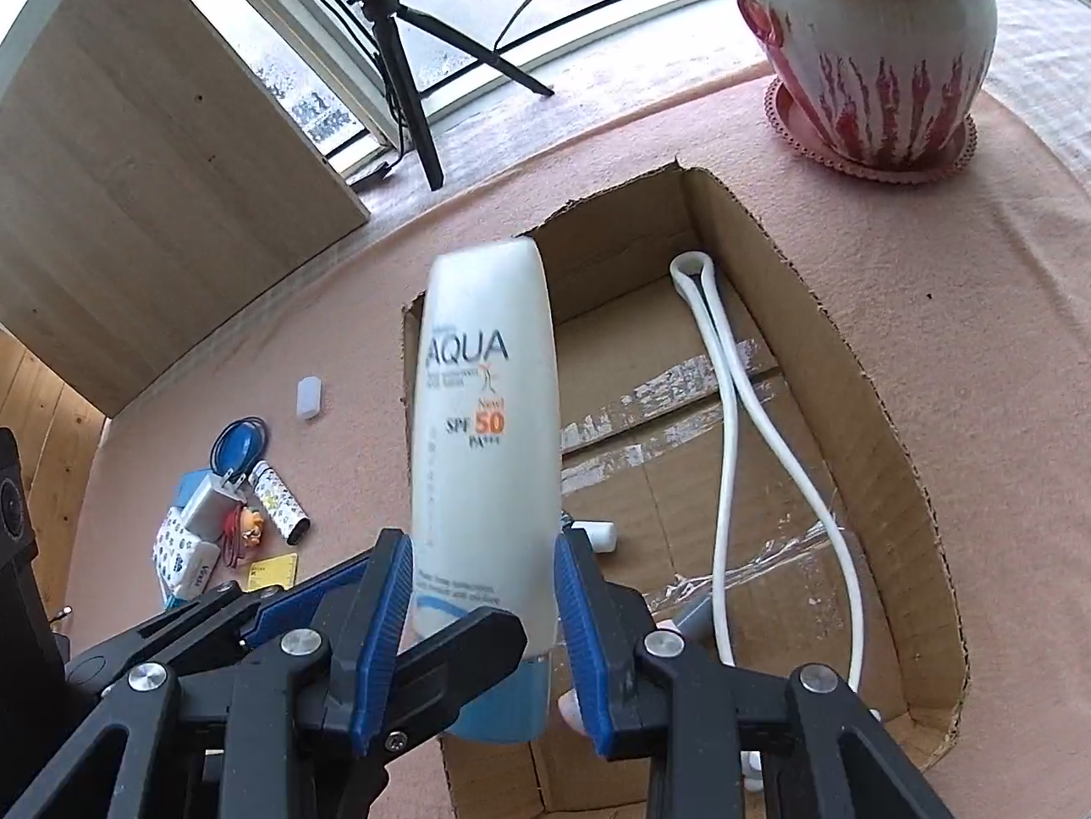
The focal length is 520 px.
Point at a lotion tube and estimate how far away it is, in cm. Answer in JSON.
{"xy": [485, 407], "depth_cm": 11.4}
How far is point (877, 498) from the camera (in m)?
0.140
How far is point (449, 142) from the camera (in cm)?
47.5
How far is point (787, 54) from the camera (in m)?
0.184
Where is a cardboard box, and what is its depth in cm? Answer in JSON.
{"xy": [636, 377], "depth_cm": 24.7}
